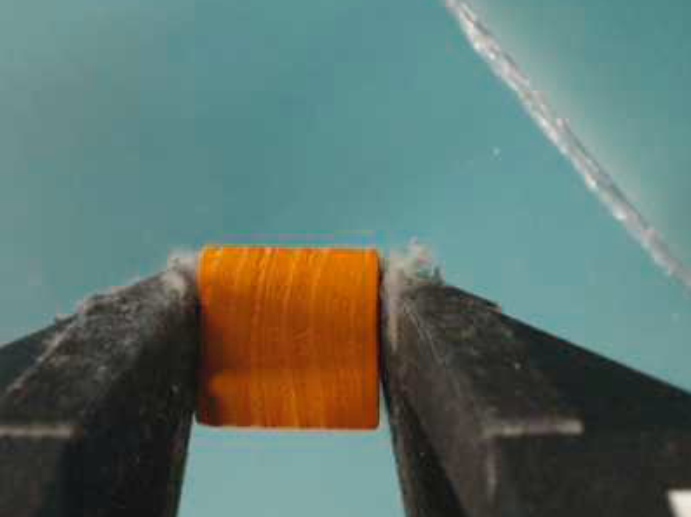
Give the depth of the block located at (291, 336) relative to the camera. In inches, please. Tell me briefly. Close to 5.4in.
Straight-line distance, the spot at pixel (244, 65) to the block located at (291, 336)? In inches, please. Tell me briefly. About 7.2in.
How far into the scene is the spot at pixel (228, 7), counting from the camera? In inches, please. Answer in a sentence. Its depth is about 12.2in.
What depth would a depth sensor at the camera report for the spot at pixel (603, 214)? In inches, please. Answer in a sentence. That's 11.8in.
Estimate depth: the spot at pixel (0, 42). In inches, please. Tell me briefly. About 12.1in.
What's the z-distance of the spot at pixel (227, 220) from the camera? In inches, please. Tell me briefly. Estimated at 11.7in.
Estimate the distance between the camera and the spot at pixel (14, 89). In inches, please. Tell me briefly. 12.0in, roughly.
